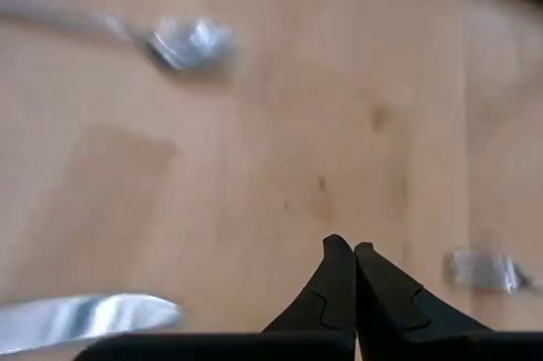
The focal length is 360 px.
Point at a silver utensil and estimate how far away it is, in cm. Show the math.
Position in the image: (13, 328)
Edge pixels: (65, 297), (72, 340)
Apparent span = √((72 - 65)² + (340 - 297)²) = 44 px
Actual span ≈ 1.8 cm
Depth = focal length × actual span / apparent span = 360 × 1.8 / 44 = 14.7 cm
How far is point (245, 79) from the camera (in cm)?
22.9
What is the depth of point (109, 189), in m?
0.177
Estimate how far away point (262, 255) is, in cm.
18.8
